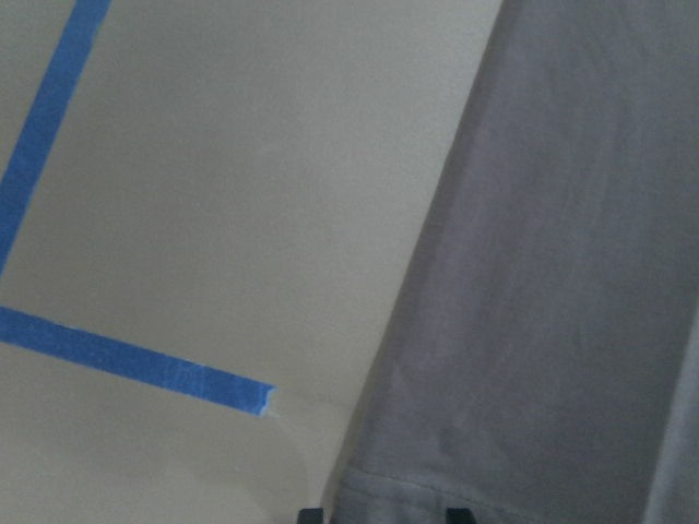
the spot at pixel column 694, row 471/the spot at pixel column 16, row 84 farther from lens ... spot at pixel column 694, row 471
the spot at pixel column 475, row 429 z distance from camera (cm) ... 17.4
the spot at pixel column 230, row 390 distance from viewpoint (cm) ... 16.3
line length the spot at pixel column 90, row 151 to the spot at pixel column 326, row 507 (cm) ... 13.7
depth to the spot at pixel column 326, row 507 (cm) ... 16.5
